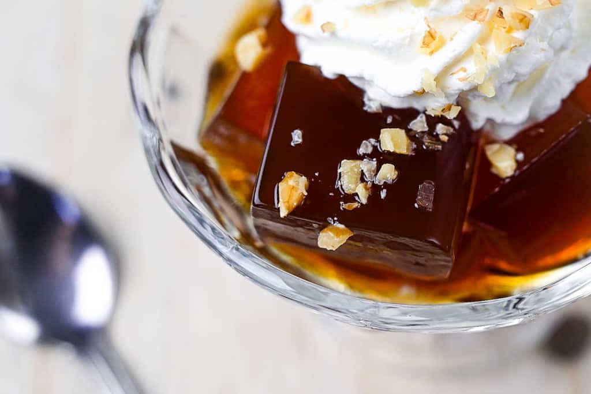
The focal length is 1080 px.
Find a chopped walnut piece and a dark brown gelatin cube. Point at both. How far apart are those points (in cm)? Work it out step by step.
Chopped walnut piece: at (292, 192), depth ≈ 14.8 cm
Dark brown gelatin cube: at (379, 217), depth ≈ 14.8 cm
Offset across the image ≈ 1.2 cm
Depth offset = 14.8 − 14.8 = 0.0 cm
Distance = √(offset across the image² + depth offset²) = √(1.2² + 0.0²) = 1.2 cm
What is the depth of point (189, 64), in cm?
18.3
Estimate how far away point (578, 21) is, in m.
0.151
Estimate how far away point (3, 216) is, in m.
0.196
